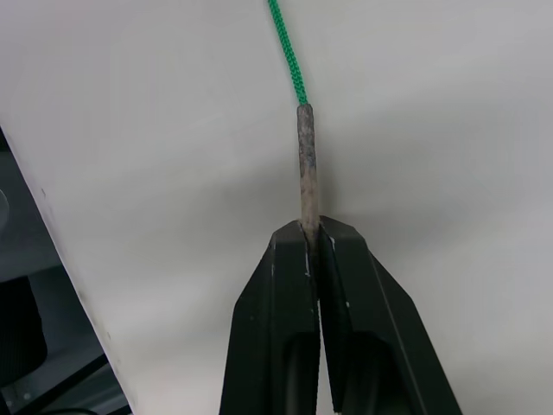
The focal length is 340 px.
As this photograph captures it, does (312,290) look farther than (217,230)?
No

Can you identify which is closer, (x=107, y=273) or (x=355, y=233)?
(x=355, y=233)

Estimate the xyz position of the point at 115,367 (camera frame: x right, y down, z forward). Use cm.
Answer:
(-5.8, 5.8, 11.9)

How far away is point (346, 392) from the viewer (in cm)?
6.7

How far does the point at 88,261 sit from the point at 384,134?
0.348ft

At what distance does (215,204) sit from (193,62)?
45 millimetres

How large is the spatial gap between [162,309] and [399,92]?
10.5cm

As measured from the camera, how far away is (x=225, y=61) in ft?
0.345

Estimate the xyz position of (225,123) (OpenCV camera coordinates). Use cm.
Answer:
(-1.6, -2.5, 10.5)

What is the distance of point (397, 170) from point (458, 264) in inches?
1.40

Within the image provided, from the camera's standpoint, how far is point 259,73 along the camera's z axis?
0.343 feet

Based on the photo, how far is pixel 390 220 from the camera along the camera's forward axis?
0.339 ft

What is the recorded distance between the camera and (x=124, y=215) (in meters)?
0.112

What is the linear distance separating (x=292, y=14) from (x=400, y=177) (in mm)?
60

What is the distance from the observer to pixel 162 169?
0.353 ft

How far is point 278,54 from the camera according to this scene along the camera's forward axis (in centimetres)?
10.4

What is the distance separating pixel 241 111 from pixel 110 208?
2.15 inches

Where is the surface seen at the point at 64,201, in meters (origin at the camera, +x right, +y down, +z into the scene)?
(-0.072, -0.001, 0.113)

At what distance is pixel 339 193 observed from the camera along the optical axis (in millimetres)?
102

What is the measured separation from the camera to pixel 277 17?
103mm

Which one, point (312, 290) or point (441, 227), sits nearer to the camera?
point (312, 290)
